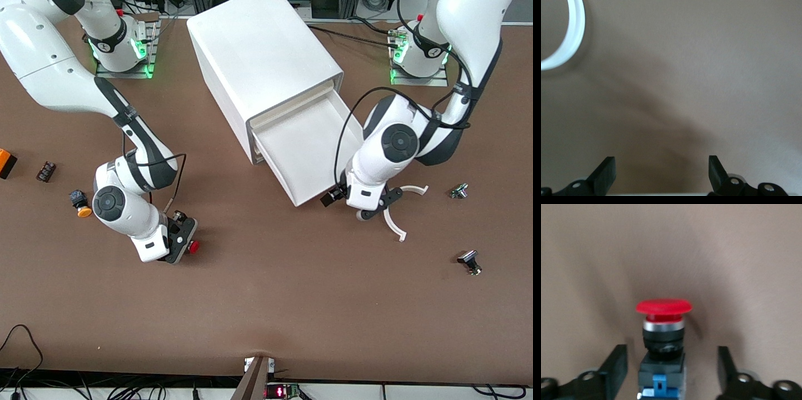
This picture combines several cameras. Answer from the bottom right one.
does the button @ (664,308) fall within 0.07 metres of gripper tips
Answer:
Yep.
